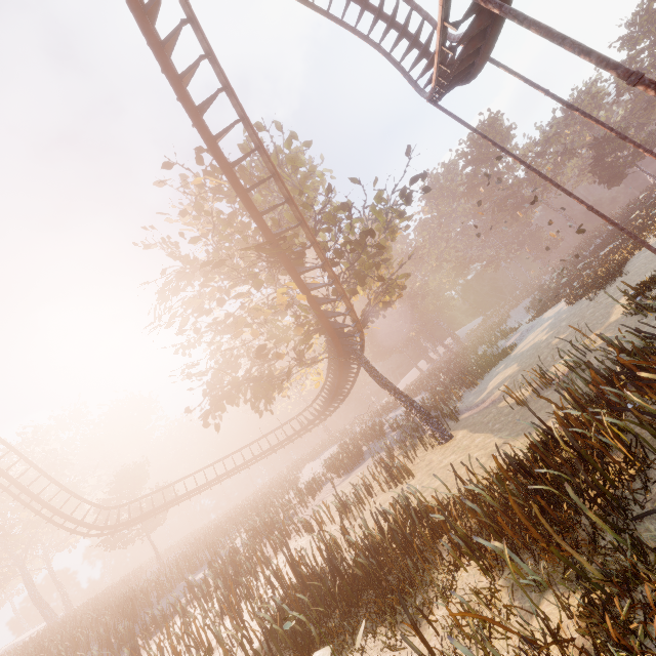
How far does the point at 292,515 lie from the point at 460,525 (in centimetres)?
1551

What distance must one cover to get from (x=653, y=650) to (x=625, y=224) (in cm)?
4096

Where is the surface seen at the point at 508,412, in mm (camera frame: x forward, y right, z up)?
(14031, 7739, -3617)

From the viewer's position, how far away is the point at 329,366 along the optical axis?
24.1 metres

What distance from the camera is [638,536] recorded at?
3748 millimetres

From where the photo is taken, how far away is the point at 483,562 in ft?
20.6

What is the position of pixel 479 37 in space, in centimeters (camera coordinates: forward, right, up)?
(881, 406, 781)

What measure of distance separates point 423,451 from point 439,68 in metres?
15.8

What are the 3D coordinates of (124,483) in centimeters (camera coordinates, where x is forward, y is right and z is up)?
(3606, -2237, -1707)

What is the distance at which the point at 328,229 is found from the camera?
13453 millimetres

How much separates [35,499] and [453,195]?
85.2 m

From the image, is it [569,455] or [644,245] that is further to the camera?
[644,245]

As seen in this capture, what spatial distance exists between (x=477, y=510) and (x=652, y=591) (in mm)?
3861

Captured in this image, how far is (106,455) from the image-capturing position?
59.0 meters

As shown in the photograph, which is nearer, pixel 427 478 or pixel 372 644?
pixel 372 644

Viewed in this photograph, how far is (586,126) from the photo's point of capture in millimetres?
55906

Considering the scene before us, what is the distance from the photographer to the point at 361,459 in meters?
23.2

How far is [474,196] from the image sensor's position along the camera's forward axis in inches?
2483

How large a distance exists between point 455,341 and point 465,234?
75.1ft

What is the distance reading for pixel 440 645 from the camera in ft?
19.0

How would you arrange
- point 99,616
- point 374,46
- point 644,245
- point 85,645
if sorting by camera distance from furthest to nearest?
point 99,616, point 85,645, point 374,46, point 644,245

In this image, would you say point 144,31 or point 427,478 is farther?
point 427,478

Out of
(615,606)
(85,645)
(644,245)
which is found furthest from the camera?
(85,645)
